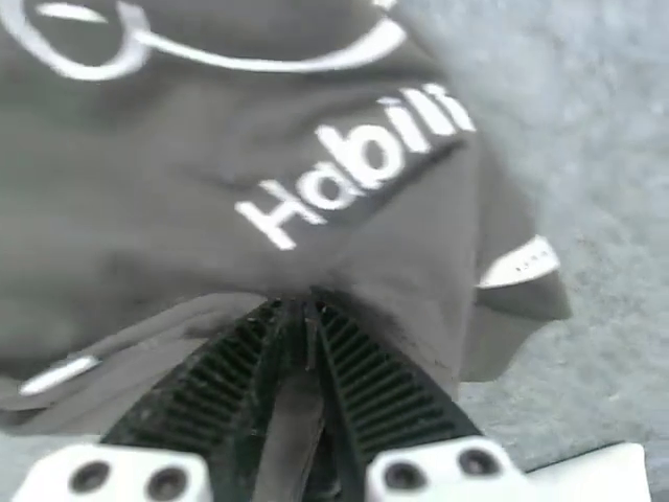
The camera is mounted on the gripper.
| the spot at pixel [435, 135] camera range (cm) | 13 |
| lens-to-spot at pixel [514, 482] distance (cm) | 7 |
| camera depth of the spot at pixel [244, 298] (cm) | 14 |
